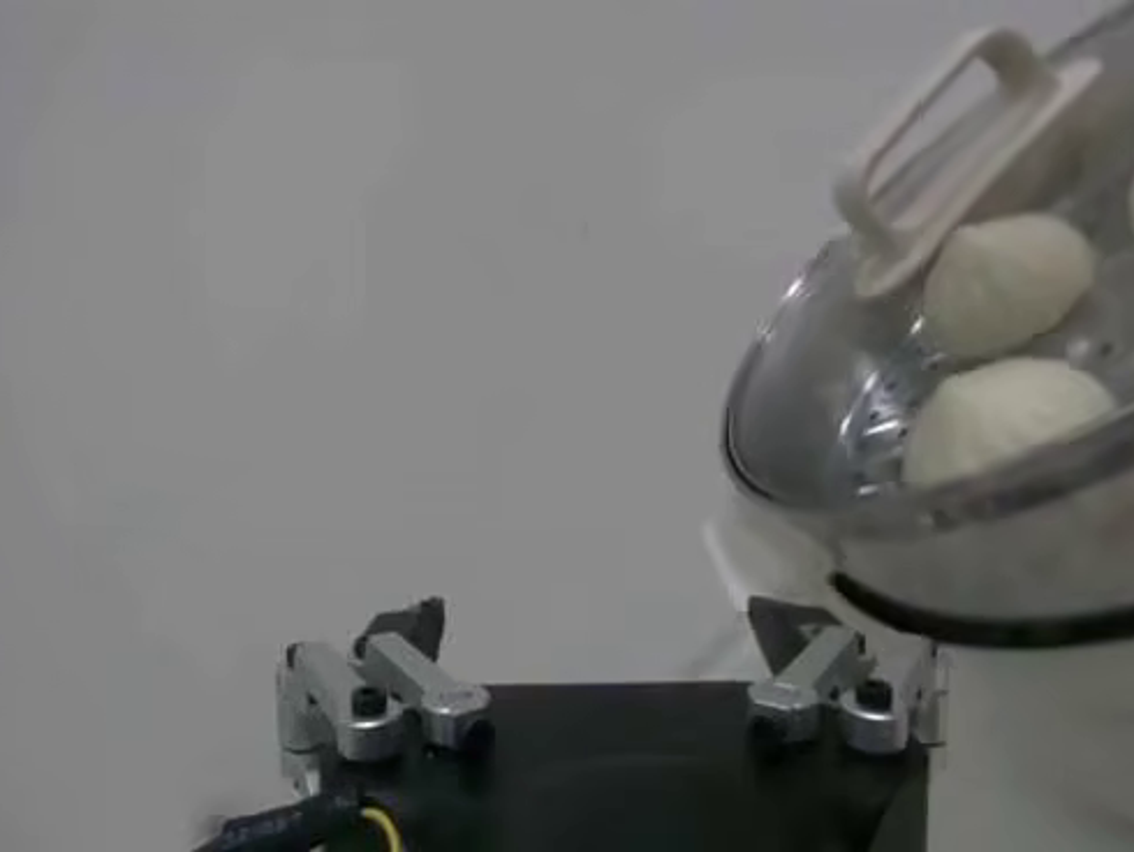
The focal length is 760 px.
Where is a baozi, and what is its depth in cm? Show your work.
Position in the image: (1010, 276)
Opposite edges: (994, 220), (1020, 340)
Span in the image = √((1020 - 994)² + (340 - 220)²) = 123 px
True span ≈ 5.6 cm
Depth = focal length × true span / span in the image = 760 × 5.6 / 123 = 34.6 cm
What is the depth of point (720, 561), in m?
0.342
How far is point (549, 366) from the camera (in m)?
0.582
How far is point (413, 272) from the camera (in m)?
0.561
